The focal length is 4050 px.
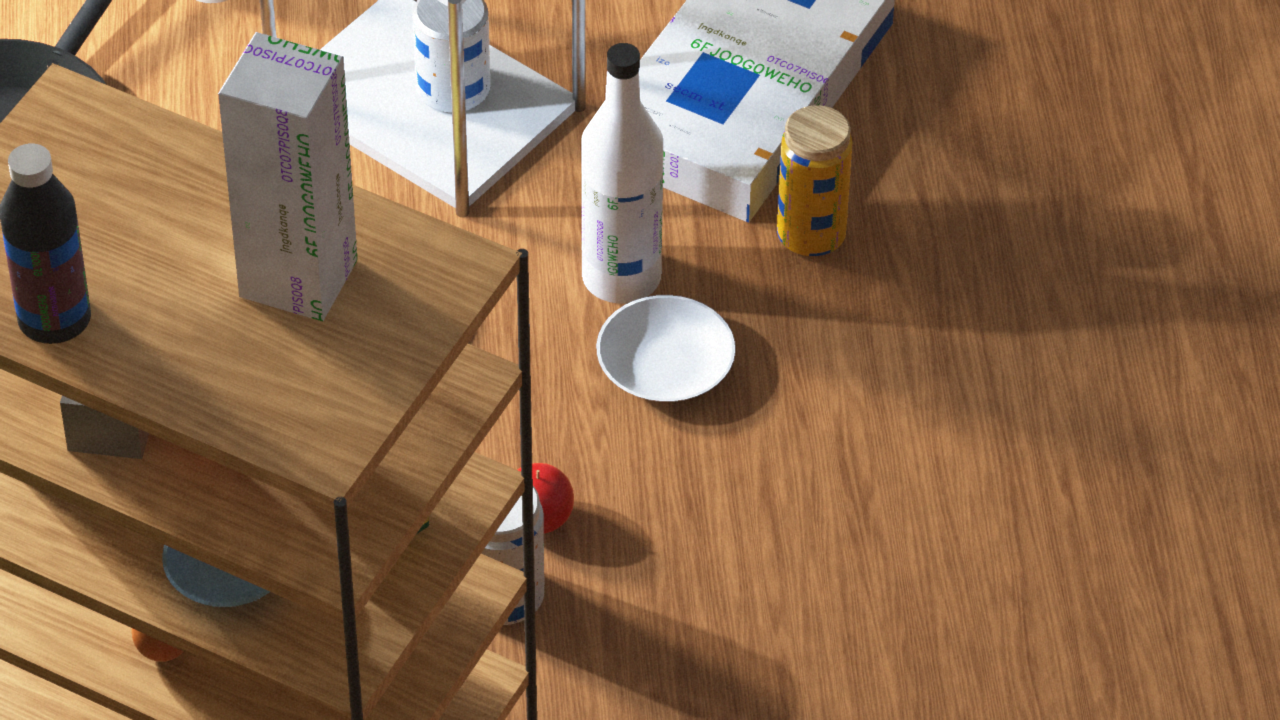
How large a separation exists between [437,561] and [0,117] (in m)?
1.064

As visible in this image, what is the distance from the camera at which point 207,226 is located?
9.930ft

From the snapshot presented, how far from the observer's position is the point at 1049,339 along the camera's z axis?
3.852 metres

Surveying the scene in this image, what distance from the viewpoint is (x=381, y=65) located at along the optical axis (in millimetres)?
4057

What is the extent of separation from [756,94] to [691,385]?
1.117 feet

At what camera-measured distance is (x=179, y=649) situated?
312.2 centimetres

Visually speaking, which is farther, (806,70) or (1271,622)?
(806,70)

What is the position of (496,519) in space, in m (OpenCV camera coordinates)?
(-0.113, 0.126, 3.188)

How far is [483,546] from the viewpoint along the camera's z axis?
10.444 ft

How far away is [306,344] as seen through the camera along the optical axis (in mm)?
2953

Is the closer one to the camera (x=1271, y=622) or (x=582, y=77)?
(x=1271, y=622)

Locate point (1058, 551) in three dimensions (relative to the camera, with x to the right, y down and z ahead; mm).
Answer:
(381, 174, 3689)

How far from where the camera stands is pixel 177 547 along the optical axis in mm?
3015

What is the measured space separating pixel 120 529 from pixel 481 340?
0.733 metres

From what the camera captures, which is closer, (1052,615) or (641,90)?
(1052,615)

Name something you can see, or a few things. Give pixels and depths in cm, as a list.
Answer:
- bowl [665,348]: 383.5 cm
- jar [814,181]: 382.8 cm

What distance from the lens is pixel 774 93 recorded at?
13.060ft

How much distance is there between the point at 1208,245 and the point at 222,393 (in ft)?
4.354
